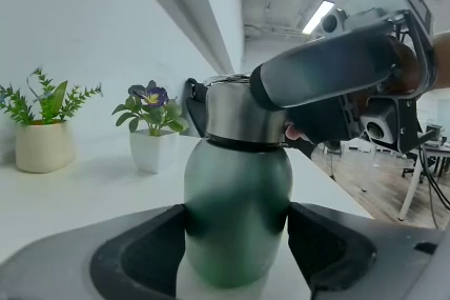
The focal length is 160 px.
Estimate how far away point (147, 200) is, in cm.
17.9
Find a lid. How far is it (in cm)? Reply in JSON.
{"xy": [237, 117], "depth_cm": 7.5}
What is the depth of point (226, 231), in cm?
7.1
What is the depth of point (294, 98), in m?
0.067
